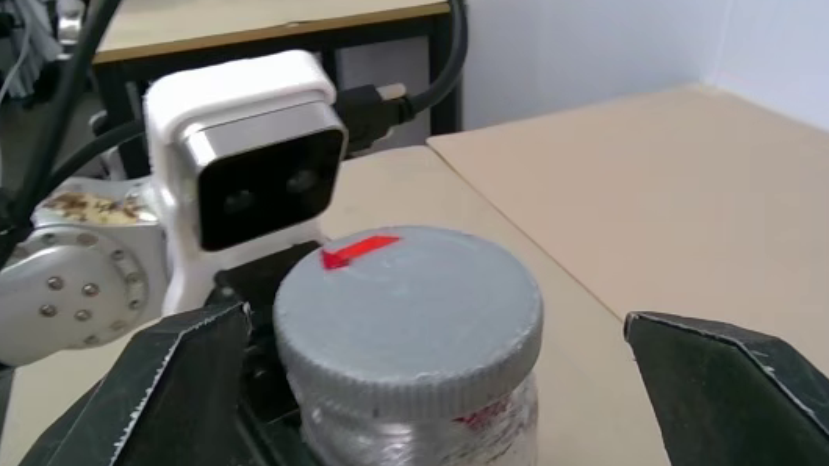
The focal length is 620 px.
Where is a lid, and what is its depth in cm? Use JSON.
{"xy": [407, 322], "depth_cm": 11.6}
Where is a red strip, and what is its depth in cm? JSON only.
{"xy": [341, 258], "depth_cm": 14.7}
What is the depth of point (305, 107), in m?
0.159
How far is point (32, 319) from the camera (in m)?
0.233
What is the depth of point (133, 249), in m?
0.234
